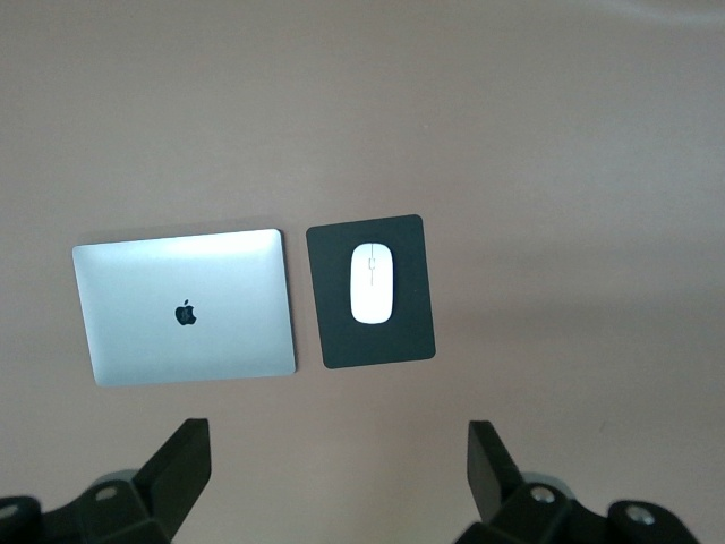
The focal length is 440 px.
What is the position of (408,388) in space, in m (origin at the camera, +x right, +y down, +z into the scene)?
(0.062, 0.164, 0.648)

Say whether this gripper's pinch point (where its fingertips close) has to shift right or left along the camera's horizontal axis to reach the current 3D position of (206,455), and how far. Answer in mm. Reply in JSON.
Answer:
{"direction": "left", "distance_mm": 46}

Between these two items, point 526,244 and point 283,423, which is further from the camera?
point 283,423

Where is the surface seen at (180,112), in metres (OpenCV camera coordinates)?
(-0.256, -0.227, 0.604)

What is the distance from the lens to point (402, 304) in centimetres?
63.1

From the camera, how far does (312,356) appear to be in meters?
0.646

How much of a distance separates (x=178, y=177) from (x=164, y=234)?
0.273ft

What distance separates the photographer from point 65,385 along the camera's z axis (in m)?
0.662

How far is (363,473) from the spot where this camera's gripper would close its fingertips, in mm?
557

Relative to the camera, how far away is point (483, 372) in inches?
25.29

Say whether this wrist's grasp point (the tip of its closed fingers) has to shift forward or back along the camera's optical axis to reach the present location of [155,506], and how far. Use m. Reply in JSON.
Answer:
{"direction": "back", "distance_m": 0.048}

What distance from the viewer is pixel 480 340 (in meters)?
0.636

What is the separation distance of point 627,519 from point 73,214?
72.9cm

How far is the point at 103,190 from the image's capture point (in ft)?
2.037

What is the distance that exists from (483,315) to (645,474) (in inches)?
13.85

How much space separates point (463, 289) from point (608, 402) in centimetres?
27.7

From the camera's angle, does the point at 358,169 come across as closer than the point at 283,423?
Yes

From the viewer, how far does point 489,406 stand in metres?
0.649

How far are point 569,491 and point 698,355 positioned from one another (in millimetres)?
276

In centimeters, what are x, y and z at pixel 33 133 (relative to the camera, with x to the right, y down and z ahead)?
(-46.8, -20.2, 61.3)

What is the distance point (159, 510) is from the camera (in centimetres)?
11.8

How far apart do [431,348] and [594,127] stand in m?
0.378

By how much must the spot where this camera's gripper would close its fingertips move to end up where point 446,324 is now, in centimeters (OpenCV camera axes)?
(12.7, 0.7, 47.0)

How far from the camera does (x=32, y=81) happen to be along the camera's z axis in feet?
1.979
